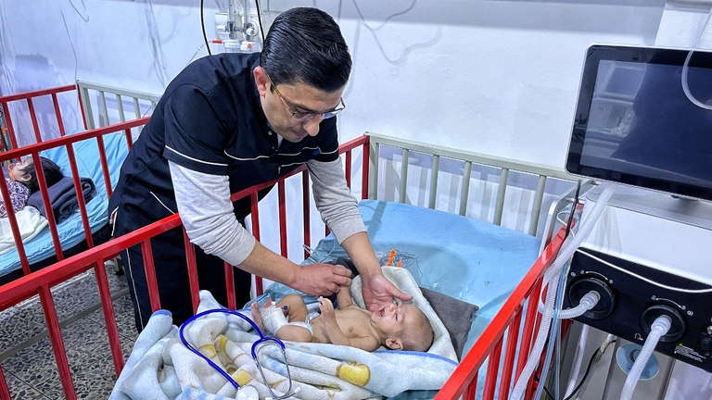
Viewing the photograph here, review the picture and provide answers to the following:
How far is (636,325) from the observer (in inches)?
36.8

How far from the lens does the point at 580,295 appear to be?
3.23ft

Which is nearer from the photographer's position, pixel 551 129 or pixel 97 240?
pixel 551 129

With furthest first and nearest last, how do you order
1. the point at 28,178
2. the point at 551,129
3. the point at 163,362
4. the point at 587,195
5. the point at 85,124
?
the point at 85,124 > the point at 28,178 > the point at 551,129 > the point at 163,362 > the point at 587,195

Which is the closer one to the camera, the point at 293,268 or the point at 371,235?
the point at 293,268

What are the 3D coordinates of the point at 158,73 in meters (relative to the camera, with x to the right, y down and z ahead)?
(-1.16, -0.75, 2.72)

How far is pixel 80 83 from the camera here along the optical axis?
9.94ft

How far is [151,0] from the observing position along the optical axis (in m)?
2.57

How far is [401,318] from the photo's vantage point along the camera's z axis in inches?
54.4

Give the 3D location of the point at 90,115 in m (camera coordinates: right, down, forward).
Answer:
(-1.81, -0.58, 3.13)

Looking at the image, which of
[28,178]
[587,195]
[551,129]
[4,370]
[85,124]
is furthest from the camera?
[85,124]

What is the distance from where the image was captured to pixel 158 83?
276 centimetres

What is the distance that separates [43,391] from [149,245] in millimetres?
1314

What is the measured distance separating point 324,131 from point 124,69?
2111mm

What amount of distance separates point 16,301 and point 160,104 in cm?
60

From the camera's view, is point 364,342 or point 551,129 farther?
point 551,129

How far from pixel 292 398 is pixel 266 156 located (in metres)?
0.63

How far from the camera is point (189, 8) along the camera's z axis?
2443mm

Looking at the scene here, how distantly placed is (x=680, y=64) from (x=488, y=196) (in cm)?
111

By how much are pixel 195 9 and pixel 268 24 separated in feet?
1.67

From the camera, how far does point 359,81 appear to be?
6.72 feet

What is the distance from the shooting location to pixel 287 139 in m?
1.23

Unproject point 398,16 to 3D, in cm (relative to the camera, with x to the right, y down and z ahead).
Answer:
(17, -74, 184)
